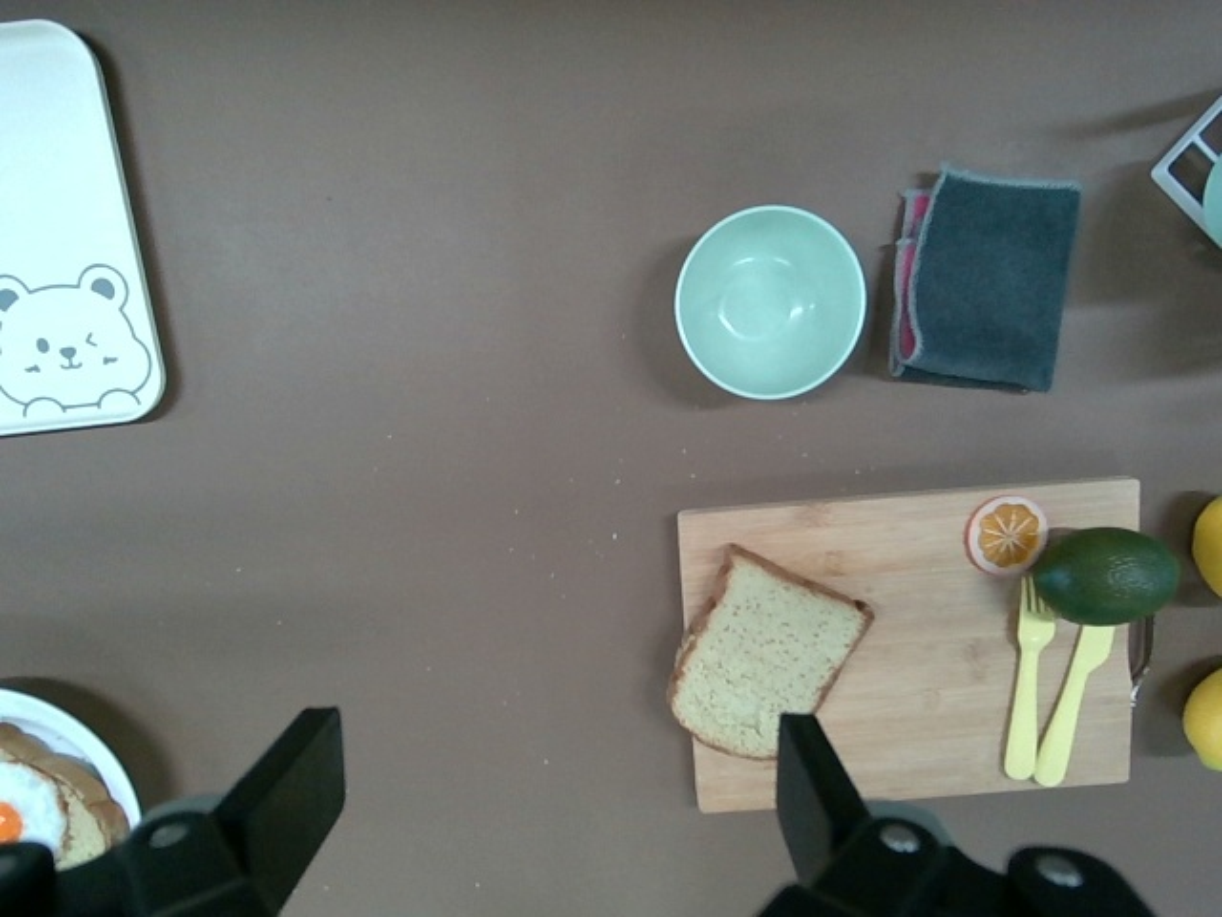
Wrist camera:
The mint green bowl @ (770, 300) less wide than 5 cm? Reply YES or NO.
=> NO.
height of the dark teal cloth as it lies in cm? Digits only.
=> 4.0
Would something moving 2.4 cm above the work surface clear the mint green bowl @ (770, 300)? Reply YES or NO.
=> NO.
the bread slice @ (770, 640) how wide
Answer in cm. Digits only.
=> 11.2
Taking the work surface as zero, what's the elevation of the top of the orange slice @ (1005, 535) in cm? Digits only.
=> 1.9
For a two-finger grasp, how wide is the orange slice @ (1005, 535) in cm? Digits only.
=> 5.7
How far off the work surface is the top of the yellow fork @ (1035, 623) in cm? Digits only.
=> 2.4
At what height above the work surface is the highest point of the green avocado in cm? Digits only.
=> 7.7
